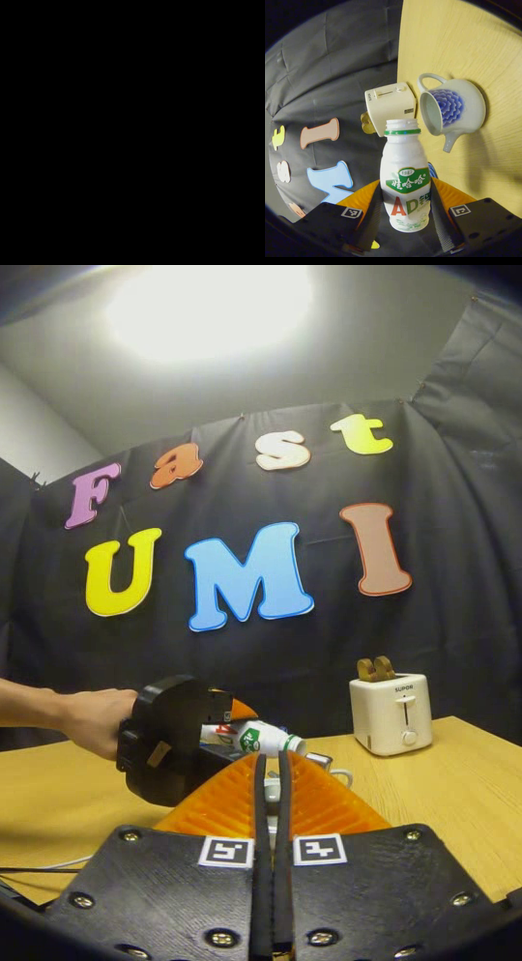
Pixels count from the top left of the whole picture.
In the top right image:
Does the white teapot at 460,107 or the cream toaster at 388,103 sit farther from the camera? the cream toaster
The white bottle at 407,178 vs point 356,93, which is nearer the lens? the white bottle at 407,178
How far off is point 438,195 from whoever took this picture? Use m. 0.089 m
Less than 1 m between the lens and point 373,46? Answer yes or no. yes
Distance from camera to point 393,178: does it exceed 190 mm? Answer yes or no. no
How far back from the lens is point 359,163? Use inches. 20.6 in
